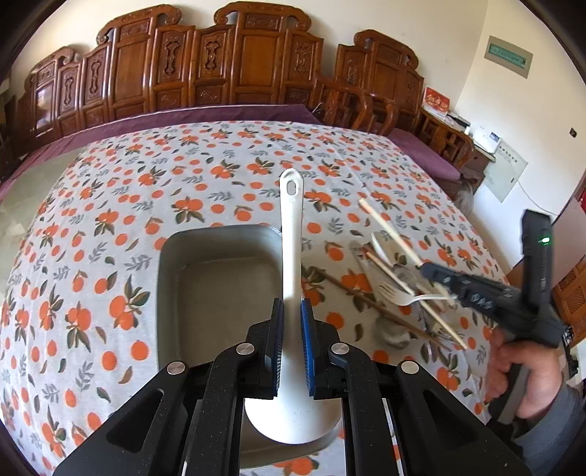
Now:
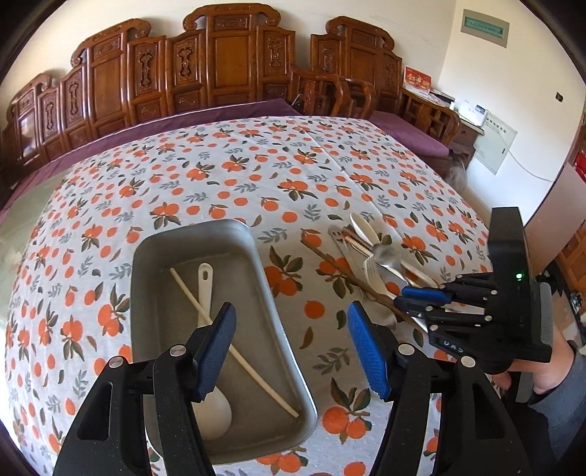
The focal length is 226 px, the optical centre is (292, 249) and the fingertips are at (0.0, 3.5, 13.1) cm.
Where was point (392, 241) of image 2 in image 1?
[407, 262]
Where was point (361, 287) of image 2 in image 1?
[378, 304]
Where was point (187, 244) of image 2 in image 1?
[216, 244]
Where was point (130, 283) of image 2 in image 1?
[157, 278]
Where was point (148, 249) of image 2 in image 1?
[175, 245]
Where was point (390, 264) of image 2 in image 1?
[406, 284]
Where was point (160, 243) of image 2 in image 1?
[188, 240]
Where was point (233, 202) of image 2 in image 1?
[259, 206]
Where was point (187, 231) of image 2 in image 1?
[218, 232]
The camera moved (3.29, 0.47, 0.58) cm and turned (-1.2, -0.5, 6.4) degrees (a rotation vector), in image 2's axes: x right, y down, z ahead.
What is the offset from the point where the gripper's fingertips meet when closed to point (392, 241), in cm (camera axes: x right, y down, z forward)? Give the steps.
Match in image 1: (407, 262)
Lens distortion: too large to triangulate
Depth by eye ≈ 29.9 cm
Right of the camera ≈ 14.3 cm
Down from the camera ≈ -1.1 cm
Offset = (right, down, depth) - fingertips = (14.3, -1.1, 29.9) - (0.0, 3.5, 13.1) = (14.3, -4.6, 16.8) cm
Between the fingers? no
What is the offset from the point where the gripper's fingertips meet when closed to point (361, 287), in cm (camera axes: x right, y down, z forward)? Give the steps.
Match in image 1: (378, 304)
Lens distortion: too large to triangulate
Depth by eye ≈ 24.7 cm
Right of the camera ≈ 7.9 cm
Down from the camera ≈ 4.4 cm
Offset = (right, down, depth) - fingertips = (7.9, 4.4, 24.7) - (0.0, 3.5, 13.1) = (7.9, 0.9, 11.6) cm
Between the fingers? no
